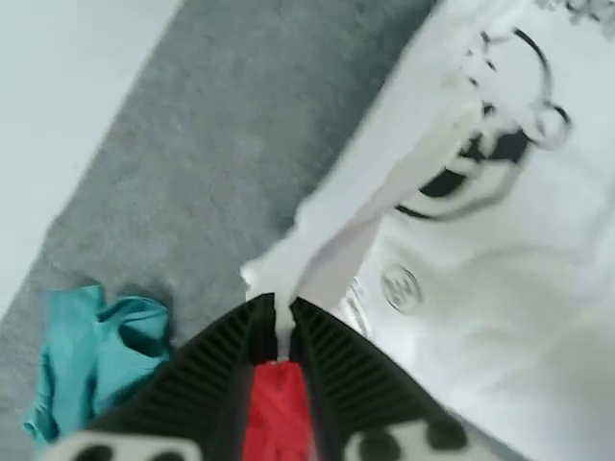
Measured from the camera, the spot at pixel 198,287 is 356 millimetres away.
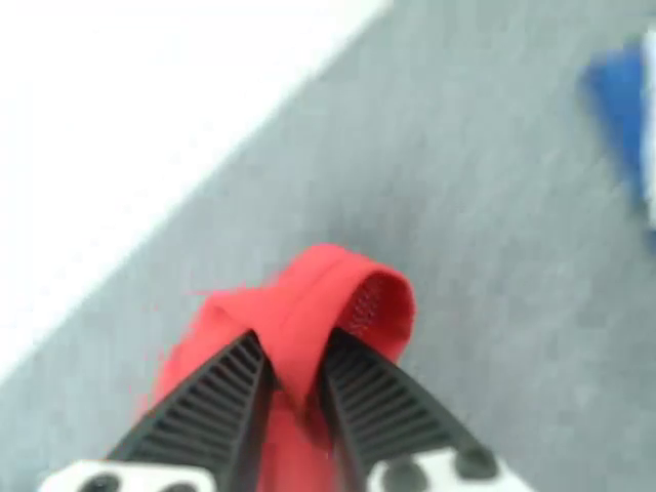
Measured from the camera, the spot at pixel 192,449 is 83 millimetres away.
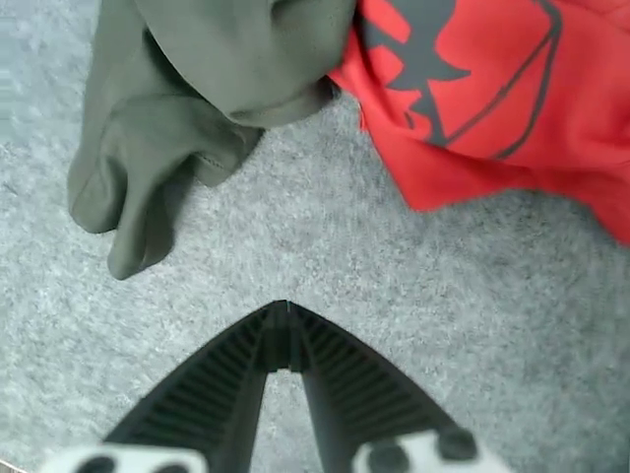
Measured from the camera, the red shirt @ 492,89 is 177 millimetres away.
